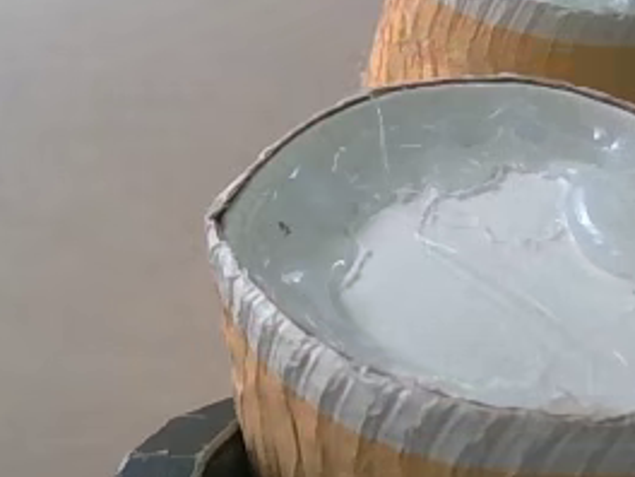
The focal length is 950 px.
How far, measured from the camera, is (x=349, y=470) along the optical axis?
0.230 feet

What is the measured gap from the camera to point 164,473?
7.9cm

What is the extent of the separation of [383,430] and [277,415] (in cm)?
1.2

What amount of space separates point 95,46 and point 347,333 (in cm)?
25.9

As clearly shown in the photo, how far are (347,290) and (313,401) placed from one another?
0.038ft

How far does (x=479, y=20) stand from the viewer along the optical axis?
0.159m

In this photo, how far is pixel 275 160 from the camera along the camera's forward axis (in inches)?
3.77

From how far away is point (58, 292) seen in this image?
20.9 cm

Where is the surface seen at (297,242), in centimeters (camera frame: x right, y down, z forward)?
(-0.2, 0.1, 8.5)

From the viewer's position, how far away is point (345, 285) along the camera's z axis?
8.0 centimetres

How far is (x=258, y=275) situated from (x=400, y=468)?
0.021 m

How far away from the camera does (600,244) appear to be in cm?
8.9

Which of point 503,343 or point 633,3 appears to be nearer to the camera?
point 503,343

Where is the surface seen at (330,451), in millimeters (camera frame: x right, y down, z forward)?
(1, 16, 71)

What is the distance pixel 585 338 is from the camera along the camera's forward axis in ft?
0.241

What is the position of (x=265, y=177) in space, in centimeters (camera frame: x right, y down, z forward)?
(-0.5, -0.6, 9.3)

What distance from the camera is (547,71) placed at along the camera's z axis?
0.160 metres

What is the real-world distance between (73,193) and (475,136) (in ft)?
0.513

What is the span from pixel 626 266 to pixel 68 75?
0.236 metres
